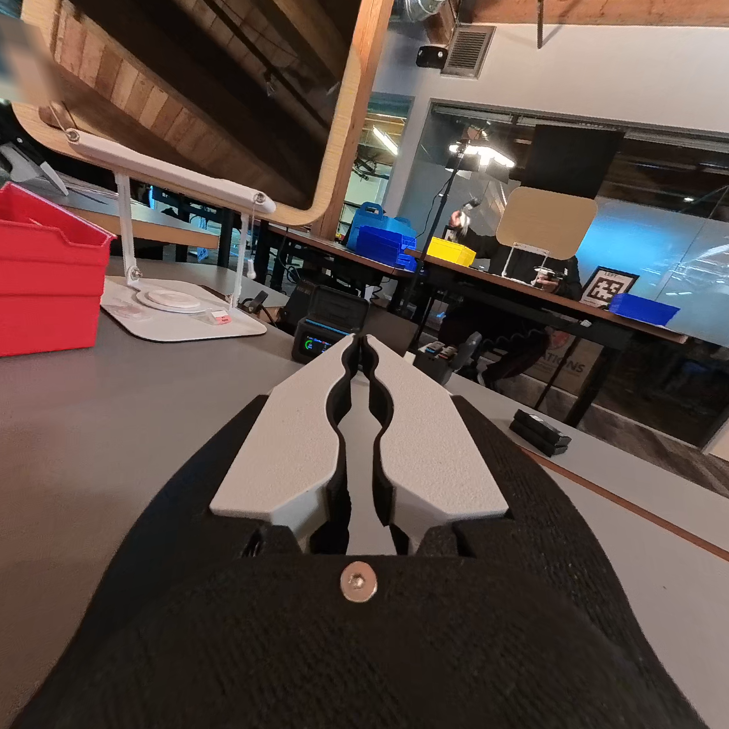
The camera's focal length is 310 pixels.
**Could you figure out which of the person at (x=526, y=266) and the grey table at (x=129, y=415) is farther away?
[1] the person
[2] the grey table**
[1] the person

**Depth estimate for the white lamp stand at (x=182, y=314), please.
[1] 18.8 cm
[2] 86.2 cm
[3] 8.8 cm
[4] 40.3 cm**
[4] 40.3 cm

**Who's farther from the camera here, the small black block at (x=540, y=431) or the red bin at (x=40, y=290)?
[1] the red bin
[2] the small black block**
[2] the small black block

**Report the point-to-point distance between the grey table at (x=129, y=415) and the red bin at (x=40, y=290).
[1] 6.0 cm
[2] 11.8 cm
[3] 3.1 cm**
[2] 11.8 cm

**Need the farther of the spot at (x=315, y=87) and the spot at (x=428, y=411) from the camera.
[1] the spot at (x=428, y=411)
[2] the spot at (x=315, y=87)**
[2] the spot at (x=315, y=87)

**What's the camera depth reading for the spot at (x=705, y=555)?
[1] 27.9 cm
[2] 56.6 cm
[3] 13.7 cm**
[1] 27.9 cm

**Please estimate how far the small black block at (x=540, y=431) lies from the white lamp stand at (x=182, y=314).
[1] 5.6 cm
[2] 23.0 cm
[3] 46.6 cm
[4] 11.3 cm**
[3] 46.6 cm

